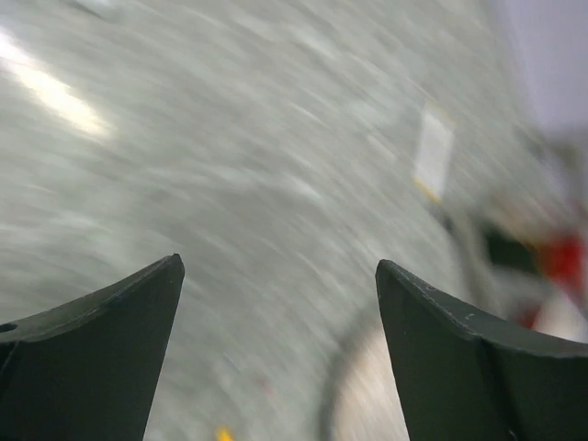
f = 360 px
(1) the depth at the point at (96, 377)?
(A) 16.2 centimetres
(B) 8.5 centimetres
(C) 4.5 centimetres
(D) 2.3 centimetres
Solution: (B) 8.5 centimetres
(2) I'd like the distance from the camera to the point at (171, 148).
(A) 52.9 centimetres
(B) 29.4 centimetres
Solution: (B) 29.4 centimetres
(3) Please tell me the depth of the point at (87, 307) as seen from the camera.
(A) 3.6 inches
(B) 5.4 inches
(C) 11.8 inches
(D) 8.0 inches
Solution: (A) 3.6 inches
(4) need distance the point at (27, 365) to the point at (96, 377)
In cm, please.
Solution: 2.5 centimetres
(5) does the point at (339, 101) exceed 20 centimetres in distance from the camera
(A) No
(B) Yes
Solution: (B) Yes
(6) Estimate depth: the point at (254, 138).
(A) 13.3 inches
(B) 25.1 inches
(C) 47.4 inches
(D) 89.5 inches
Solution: (A) 13.3 inches
